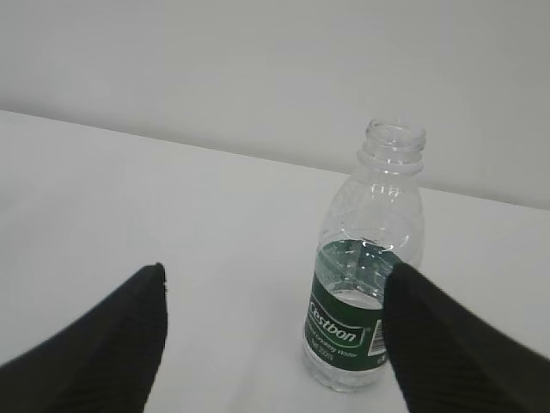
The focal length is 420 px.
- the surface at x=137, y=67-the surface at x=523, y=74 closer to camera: the surface at x=523, y=74
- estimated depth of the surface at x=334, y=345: 24.5 centimeters
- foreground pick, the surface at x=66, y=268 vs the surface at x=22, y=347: the surface at x=22, y=347
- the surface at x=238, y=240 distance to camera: 39.7 centimeters
